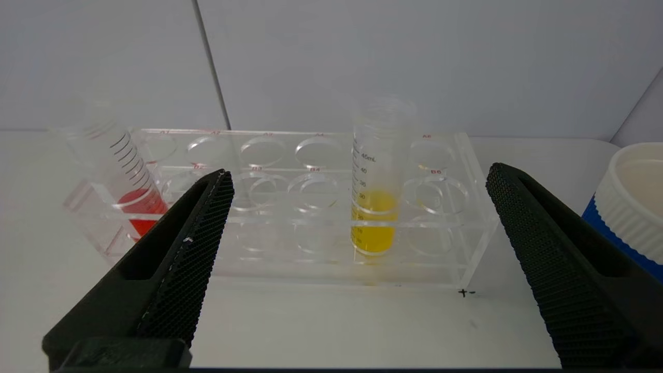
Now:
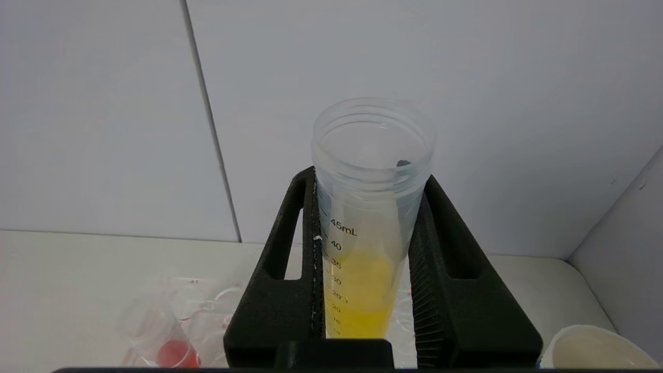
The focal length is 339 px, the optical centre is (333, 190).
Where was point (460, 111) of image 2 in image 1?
out of view
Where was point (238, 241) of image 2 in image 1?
[227, 128]
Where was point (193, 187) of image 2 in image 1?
[166, 53]
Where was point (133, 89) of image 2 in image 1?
out of view
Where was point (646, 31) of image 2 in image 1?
out of view
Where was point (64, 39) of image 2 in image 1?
out of view
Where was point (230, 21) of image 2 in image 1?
out of view
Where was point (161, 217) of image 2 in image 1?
[135, 102]
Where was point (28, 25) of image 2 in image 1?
out of view
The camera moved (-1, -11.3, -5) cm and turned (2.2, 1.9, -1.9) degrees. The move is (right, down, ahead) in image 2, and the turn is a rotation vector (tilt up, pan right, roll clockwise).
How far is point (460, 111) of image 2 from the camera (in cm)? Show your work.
Same point in image 1: out of view, so can't triangulate
Estimated depth ≈ 28.0 cm
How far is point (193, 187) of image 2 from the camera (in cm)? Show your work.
Same point in image 1: (166, 53)
Lens distortion: small
With the camera's turn undone = (166, 53) rotated by (-2.2, -1.9, 1.9) degrees = (159, 60)
Shift in y = 60 - 187 = -127 px
Pixels from centre = 60 - 190 = -130 px
Depth = (focal length × move down - pixels from centre × move ahead) / shift = (339 × (-11.3) - (-130) × (-5)) / (-127) = (-3830.7 - 650) / (-127) = -4480.7 / (-127) = 35.3 cm
